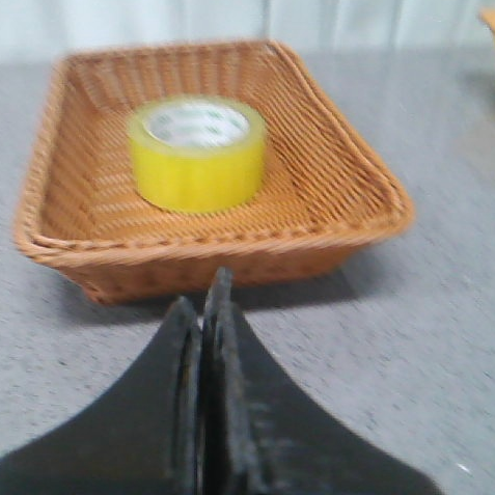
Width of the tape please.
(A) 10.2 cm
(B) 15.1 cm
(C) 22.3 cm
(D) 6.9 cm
(A)
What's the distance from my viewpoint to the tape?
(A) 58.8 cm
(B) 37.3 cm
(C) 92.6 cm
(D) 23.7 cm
(B)
